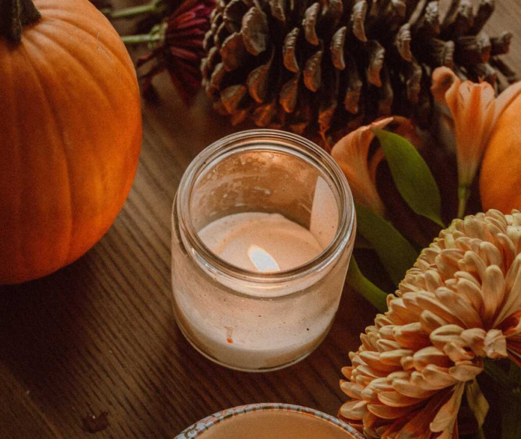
The true width of the jar rim at (286,147) is 0.07 metres.
The width of the glass jar candle is 0.07 metres.
